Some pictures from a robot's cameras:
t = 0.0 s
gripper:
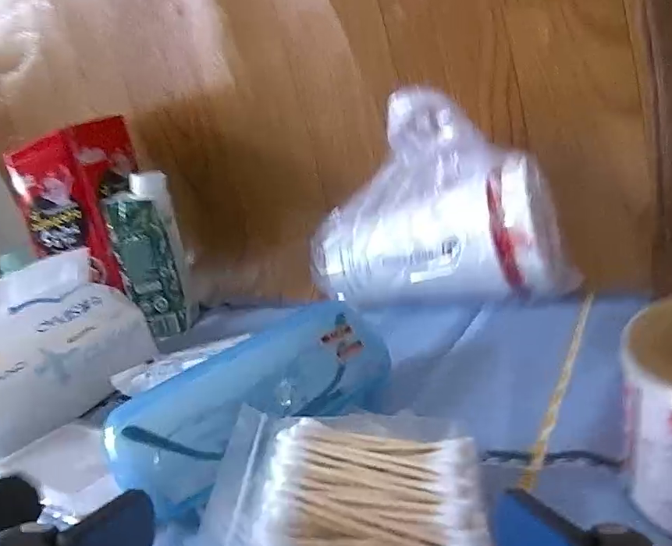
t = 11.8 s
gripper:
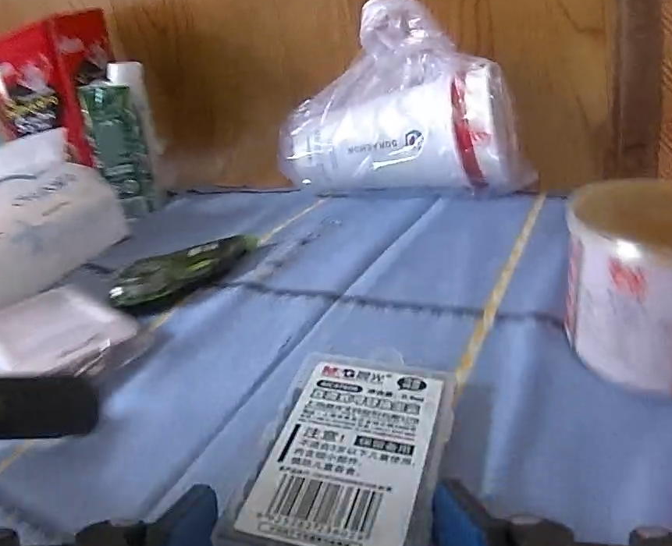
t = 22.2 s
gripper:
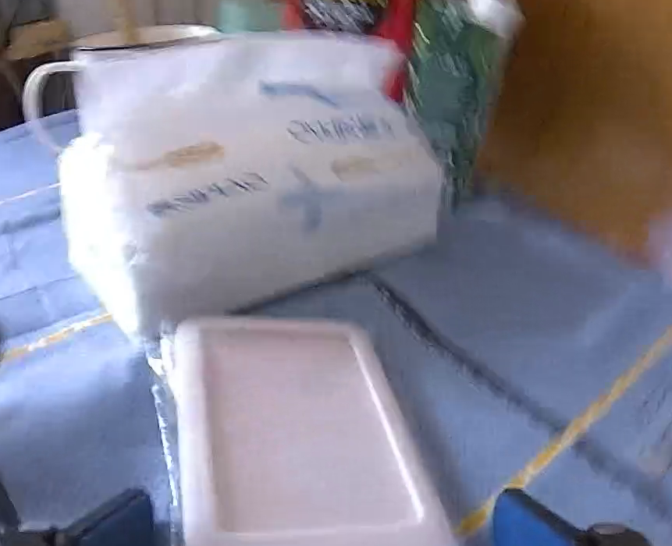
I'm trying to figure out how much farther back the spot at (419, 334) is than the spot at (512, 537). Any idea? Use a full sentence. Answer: In this image, the spot at (419, 334) is behind the spot at (512, 537) by roughly 5 in.
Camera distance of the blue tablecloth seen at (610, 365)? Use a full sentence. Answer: The blue tablecloth seen at (610, 365) appears at a camera distance of 9 in.
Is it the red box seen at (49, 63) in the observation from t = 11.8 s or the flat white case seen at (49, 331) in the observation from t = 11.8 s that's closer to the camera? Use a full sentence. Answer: Between the red box seen at (49, 63) in the observation from t = 11.8 s and the flat white case seen at (49, 331) in the observation from t = 11.8 s, the one that comes first in depth is the flat white case.
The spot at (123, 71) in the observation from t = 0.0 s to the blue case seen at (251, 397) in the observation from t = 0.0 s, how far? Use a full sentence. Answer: Between the spot at (123, 71) in the observation from t = 0.0 s and the blue case seen at (251, 397) in the observation from t = 0.0 s, the distance is 16 in.
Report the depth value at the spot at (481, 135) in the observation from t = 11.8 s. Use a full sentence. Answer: The camera sees the spot at (481, 135) in the observation from t = 11.8 s at a depth of 14 in.
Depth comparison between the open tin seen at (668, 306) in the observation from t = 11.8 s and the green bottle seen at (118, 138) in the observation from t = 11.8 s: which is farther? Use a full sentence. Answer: Of the two, the open tin seen at (668, 306) in the observation from t = 11.8 s and the green bottle seen at (118, 138) in the observation from t = 11.8 s, the farther is the green bottle.
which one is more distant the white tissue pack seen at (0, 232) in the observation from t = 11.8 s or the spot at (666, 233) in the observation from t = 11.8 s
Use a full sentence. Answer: As for the white tissue pack seen at (0, 232) in the observation from t = 11.8 s and the spot at (666, 233) in the observation from t = 11.8 s, the farther away is the white tissue pack seen at (0, 232) in the observation from t = 11.8 s.
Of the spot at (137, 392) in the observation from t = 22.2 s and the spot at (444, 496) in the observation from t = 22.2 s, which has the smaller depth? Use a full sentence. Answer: Of the spot at (137, 392) in the observation from t = 22.2 s and the spot at (444, 496) in the observation from t = 22.2 s, nearest the camera position is the spot at (444, 496) in the observation from t = 22.2 s.
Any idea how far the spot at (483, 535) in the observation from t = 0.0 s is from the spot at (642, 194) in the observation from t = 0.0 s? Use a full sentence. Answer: In the real scene, the spot at (483, 535) in the observation from t = 0.0 s and the spot at (642, 194) in the observation from t = 0.0 s are separated by 12 in, point to point.
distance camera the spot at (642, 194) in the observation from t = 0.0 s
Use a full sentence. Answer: Seen from the camera, the spot at (642, 194) in the observation from t = 0.0 s lies at a depth of 14 in.
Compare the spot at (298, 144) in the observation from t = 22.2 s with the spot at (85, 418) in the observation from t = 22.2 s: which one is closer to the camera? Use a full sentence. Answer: Looking at the spot at (298, 144) in the observation from t = 22.2 s and the spot at (85, 418) in the observation from t = 22.2 s, what sits nearer the lens is the spot at (85, 418) in the observation from t = 22.2 s.
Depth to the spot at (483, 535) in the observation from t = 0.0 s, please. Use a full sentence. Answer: The spot at (483, 535) in the observation from t = 0.0 s lies at roughly 6 in from the camera.
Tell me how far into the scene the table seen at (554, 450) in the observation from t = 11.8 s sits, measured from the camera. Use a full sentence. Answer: From where the picture was taken, the table seen at (554, 450) in the observation from t = 11.8 s is about 7 in away.
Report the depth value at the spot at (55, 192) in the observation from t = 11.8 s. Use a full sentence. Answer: The spot at (55, 192) in the observation from t = 11.8 s appears at a camera distance of 15 in.
